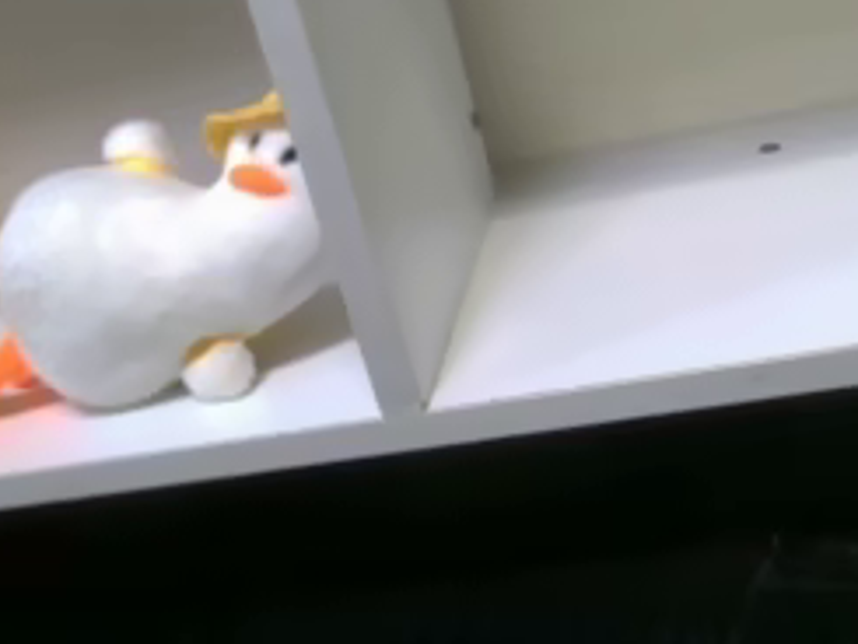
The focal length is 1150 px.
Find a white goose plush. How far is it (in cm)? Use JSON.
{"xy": [152, 264], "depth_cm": 34.1}
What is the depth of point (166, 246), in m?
0.34
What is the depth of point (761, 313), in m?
0.33
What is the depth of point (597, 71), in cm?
46.9
